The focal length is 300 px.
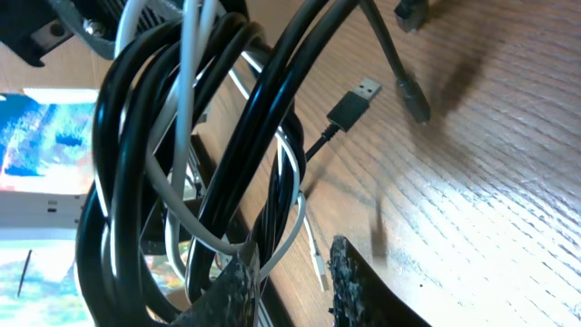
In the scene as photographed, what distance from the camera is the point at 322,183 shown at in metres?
0.247

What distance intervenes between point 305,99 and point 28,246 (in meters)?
0.330

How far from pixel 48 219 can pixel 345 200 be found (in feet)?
1.076

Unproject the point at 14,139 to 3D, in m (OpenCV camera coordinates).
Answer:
(-0.732, -0.061, 0.783)

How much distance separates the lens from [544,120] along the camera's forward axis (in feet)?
0.380

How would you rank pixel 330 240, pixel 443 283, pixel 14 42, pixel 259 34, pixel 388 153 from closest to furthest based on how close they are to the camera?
pixel 259 34 < pixel 14 42 < pixel 443 283 < pixel 388 153 < pixel 330 240

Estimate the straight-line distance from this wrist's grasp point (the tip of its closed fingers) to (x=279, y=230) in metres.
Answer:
0.036

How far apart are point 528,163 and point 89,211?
0.162 metres

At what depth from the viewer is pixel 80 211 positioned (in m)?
0.351

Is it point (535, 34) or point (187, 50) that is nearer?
point (187, 50)

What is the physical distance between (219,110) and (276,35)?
0.208 meters

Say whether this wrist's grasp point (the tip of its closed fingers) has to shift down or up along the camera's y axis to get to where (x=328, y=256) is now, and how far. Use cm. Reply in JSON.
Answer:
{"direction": "down", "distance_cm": 4.6}

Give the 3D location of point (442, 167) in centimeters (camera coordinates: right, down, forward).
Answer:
(8.2, 0.3, 15.5)

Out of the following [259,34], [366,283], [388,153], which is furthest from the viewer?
[388,153]

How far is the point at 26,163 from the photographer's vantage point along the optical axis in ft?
2.701

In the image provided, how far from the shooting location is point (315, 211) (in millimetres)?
261

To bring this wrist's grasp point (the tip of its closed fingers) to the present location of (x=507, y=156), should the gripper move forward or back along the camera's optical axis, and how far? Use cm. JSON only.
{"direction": "forward", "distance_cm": 3.3}

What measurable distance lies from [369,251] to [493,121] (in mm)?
116

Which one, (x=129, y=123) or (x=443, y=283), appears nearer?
(x=129, y=123)

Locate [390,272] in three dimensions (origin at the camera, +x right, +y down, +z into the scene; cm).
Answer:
(6.8, 7.2, 19.3)

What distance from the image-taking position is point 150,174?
0.084 metres

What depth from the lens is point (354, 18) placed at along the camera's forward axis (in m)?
0.198

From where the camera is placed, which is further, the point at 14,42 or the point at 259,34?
the point at 14,42

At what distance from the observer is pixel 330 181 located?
23.9 centimetres

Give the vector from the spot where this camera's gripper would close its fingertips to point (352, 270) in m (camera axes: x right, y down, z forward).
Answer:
(0.016, -0.008, -0.023)

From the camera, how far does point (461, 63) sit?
0.141 m

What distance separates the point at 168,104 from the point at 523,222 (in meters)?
0.148
